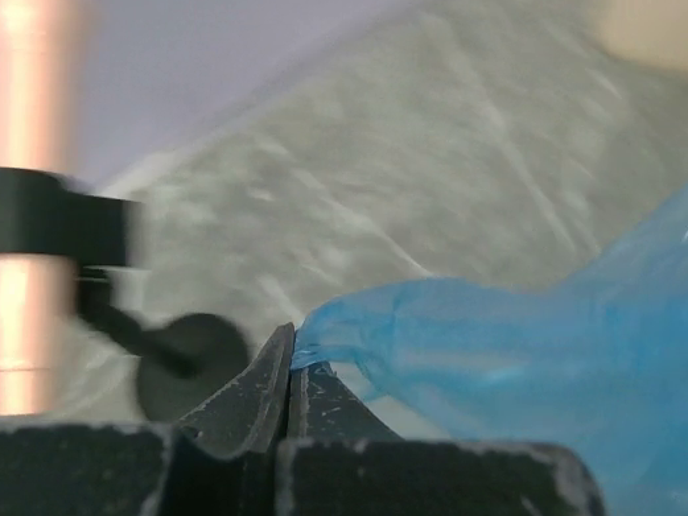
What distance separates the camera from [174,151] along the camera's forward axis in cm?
55.6

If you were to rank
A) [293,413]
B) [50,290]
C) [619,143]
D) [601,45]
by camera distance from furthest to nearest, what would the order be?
[601,45], [619,143], [50,290], [293,413]

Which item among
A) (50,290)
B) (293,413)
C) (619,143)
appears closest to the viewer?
(293,413)

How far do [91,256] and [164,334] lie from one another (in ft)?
0.64

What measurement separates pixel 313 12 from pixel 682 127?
1.244 ft

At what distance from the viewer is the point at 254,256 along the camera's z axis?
1.598 feet

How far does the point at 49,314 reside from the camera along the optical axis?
0.23m

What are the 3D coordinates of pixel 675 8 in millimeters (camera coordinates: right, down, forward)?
(283, -213, 460)

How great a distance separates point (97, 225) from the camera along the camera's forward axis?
271 millimetres

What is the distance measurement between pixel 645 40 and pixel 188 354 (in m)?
0.51

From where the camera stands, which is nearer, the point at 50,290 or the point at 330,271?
the point at 50,290

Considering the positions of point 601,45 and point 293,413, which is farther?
point 601,45

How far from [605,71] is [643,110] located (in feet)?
0.19

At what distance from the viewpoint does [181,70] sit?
20.32 inches

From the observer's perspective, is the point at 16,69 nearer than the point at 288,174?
Yes

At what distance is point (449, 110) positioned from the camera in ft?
1.76

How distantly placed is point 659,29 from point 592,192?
0.16 metres

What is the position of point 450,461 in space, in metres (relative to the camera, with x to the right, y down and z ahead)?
(0.007, 0.013, 0.033)

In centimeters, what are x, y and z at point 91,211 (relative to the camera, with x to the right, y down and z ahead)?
(-13.3, -2.4, 26.7)

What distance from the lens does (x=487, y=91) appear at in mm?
542

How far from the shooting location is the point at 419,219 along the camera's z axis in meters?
0.49

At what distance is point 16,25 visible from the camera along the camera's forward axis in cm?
24.5

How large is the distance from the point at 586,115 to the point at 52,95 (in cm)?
46.7
